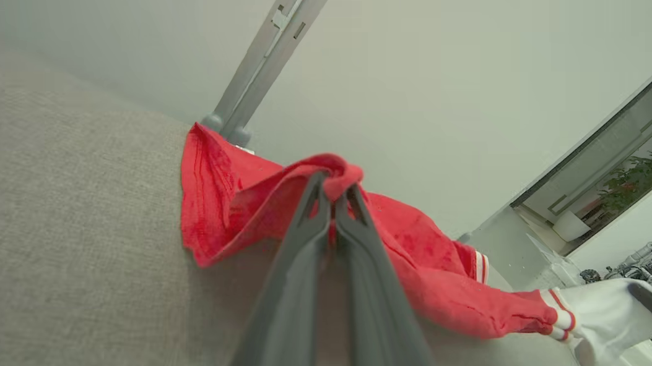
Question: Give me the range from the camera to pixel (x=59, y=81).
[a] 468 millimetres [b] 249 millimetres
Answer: b

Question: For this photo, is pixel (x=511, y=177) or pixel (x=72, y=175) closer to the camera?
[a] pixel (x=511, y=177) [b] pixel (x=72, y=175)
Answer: b

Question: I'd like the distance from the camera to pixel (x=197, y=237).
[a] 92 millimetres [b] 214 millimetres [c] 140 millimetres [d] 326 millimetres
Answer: b

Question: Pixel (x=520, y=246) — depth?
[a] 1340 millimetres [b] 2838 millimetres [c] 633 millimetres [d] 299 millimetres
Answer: b

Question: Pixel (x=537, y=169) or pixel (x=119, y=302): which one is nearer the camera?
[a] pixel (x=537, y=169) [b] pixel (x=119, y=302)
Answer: b

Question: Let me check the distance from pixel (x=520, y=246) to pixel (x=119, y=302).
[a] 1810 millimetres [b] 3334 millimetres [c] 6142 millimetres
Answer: b

